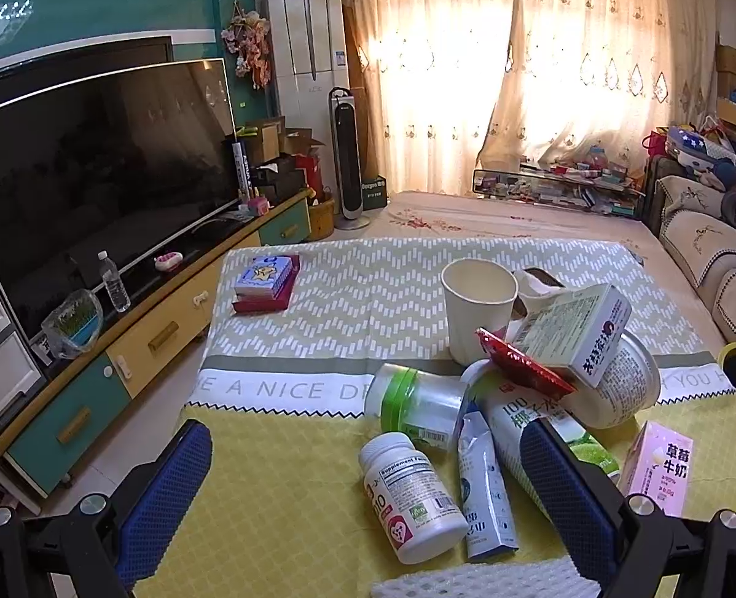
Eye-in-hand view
Please report the distance between the lens and the spot at [614, 523]. Use a full sentence.
Answer: From where the picture was taken, the spot at [614, 523] is about 0.06 m away.
How far does the spot at [658, 200] lie from the point of view of this shot? Use a full sentence.
Answer: The spot at [658, 200] has a depth from the camera of 1.85 m.
closer one? the spot at [252, 359] / the spot at [548, 252]
Use a full sentence.
Answer: Of the spot at [548, 252] and the spot at [252, 359], the one nearer the lens is the spot at [252, 359].
Please tell me the depth of the spot at [584, 52] as seen from the camera. Use a full sentence.
Answer: The z-distance from the camera to the spot at [584, 52] is 1.97 m.
What's the length of the vector from the spot at [548, 252] to the spot at [451, 50]? Use a full sentence.
Answer: In the real scene, the spot at [548, 252] and the spot at [451, 50] are separated by 2.55 m, point to point.
More than 4 m between the camera and the spot at [538, 59]?
Answer: No
Depth of the spot at [451, 50] from the viewer? Use a full sentence.
Answer: From the viewpoint of this photo, the spot at [451, 50] is 2.31 m away.
